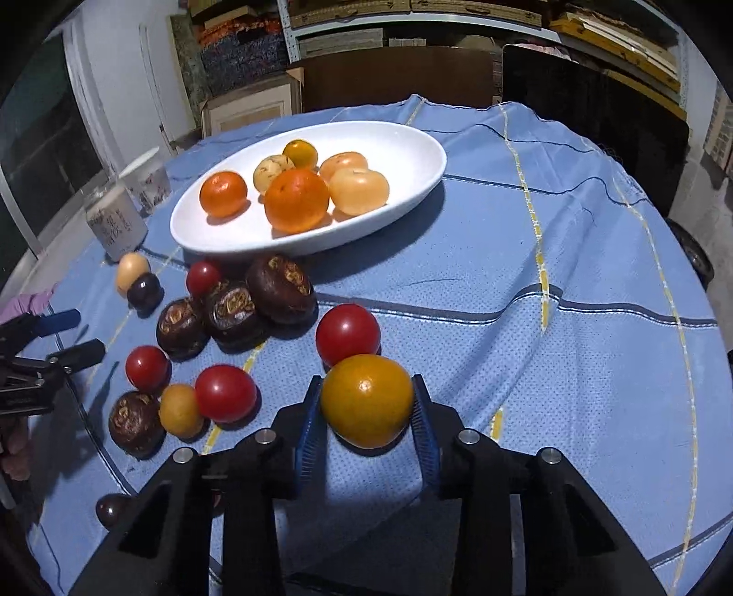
If you measured straight from the point at column 218, row 526 to the point at column 504, row 147 with a ruler, what would you get, in cm? -> 44.7 cm
Depth difference? the point at column 187, row 218 vs. the point at column 350, row 386. Answer in cm. -> 11.5 cm
Compute the depth of the point at column 504, row 147 in camera coordinates. Answer in cm. -> 28.9 cm
How far is the point at column 515, row 507 from me, looking through this camera, in cm? -> 8.6 cm
